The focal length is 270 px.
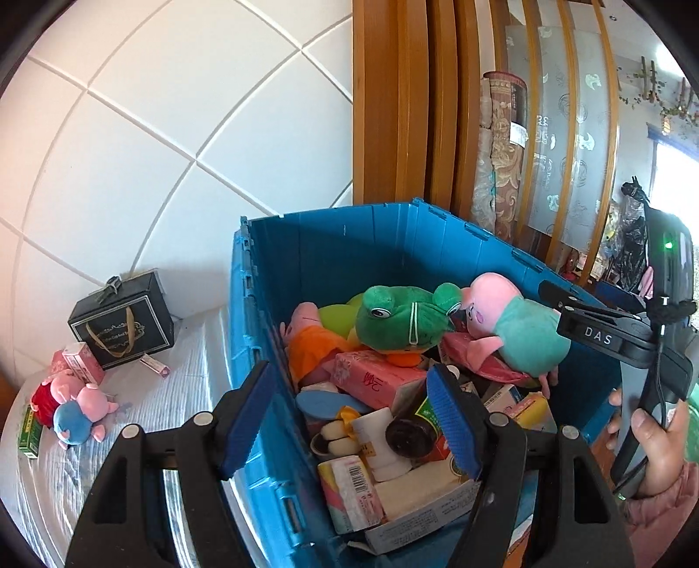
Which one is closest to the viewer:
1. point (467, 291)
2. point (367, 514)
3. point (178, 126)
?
point (367, 514)

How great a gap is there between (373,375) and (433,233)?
37.0 cm

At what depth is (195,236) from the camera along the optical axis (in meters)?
0.62

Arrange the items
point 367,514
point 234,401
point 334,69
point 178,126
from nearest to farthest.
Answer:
point 234,401, point 367,514, point 178,126, point 334,69

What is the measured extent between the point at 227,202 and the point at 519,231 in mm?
1121

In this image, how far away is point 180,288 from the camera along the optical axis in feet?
2.16

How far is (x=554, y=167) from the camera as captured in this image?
85.3 cm

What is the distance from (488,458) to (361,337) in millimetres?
276

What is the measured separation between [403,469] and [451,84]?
36.91 inches

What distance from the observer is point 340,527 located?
0.17 metres

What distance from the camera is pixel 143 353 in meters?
0.55

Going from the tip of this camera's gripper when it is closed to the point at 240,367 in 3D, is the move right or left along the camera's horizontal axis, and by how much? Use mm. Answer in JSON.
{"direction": "left", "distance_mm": 80}

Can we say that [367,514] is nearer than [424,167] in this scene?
Yes

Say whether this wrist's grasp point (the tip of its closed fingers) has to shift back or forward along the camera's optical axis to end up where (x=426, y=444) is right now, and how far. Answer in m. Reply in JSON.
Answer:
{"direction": "forward", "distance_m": 0.082}

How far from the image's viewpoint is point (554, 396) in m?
0.27

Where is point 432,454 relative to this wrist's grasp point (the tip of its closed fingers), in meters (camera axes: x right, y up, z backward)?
(0.086, -0.128, -0.100)

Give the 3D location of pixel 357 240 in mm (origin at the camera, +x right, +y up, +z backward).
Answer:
(20, 122, -603)

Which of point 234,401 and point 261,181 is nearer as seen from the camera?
point 234,401

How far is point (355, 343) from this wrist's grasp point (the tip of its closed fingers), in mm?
272

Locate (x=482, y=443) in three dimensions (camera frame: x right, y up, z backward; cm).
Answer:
(4.1, -4.5, -6.6)

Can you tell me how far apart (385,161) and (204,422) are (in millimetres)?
772

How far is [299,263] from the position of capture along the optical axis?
57.4cm

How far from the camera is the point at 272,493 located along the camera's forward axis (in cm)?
10.6

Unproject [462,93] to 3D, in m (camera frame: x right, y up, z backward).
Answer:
(0.366, 0.646, -0.630)

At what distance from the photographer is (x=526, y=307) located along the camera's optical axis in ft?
0.87

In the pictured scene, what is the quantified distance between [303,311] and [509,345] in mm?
354
